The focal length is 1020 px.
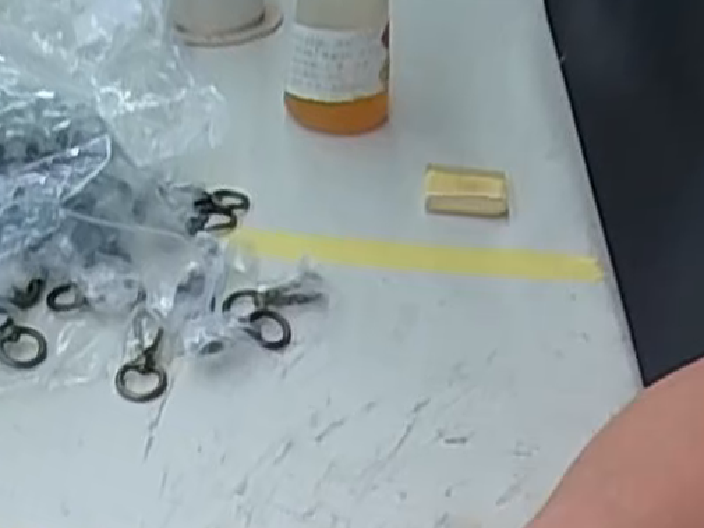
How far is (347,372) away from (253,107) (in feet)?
0.761

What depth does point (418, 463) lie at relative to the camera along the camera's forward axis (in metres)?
0.426

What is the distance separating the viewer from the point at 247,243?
531 millimetres

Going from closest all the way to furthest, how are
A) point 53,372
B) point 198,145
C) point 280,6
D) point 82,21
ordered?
point 53,372, point 198,145, point 82,21, point 280,6

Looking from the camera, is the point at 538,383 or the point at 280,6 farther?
the point at 280,6

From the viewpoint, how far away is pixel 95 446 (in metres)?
0.421

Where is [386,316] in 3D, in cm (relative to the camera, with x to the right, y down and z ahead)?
(1.7, 2.6, 50.1)

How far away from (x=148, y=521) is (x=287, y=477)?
6.0cm

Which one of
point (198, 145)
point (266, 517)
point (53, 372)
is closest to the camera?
point (266, 517)

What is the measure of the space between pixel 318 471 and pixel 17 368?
145 mm

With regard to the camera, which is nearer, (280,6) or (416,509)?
(416,509)

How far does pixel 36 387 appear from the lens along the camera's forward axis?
44.0cm

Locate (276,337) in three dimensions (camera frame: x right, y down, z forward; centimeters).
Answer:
(-3.6, 3.5, 48.1)

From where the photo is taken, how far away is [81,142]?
0.522 m

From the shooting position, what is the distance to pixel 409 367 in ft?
1.539

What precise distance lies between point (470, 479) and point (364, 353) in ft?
0.278

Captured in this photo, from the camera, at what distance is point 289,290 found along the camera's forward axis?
0.497 m

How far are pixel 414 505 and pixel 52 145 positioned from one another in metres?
0.263

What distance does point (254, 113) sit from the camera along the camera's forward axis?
62.9 centimetres

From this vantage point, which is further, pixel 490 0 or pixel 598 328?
pixel 490 0

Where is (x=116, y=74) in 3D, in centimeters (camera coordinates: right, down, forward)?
(-14.5, -11.6, 62.3)

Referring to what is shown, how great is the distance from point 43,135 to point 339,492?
24.8 cm

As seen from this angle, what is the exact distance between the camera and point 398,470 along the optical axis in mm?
422
